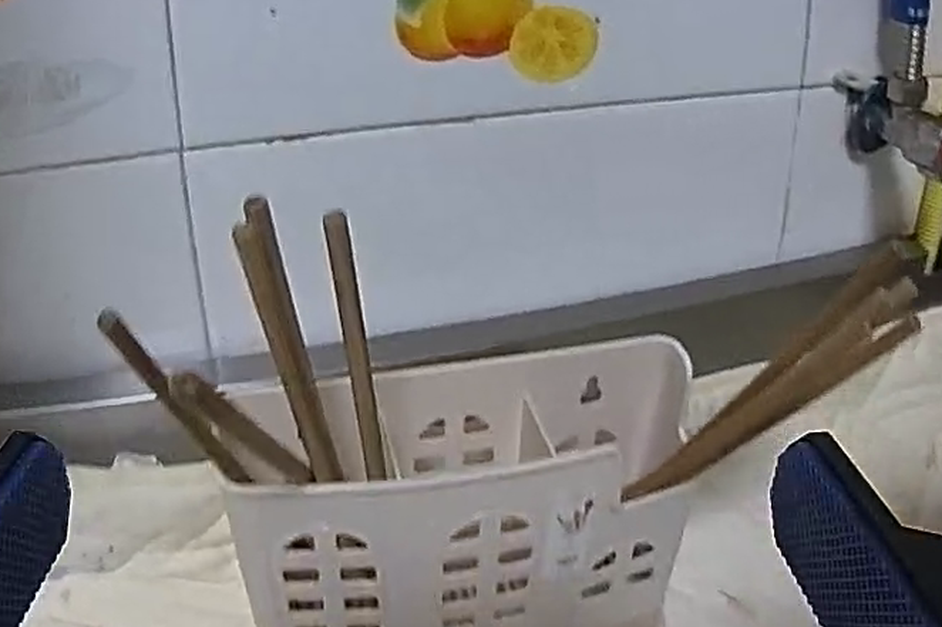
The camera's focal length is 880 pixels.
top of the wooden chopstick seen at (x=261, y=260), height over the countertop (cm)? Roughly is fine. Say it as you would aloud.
twenty-four centimetres
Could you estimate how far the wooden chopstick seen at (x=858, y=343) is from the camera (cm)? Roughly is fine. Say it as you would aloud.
twenty-seven centimetres
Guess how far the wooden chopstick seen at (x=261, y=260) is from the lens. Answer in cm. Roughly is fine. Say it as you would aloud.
twenty-five centimetres
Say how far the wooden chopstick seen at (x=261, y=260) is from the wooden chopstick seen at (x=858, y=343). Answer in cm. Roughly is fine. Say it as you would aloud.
twenty centimetres
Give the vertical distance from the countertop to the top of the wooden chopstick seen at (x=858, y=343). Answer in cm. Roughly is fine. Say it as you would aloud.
twenty centimetres
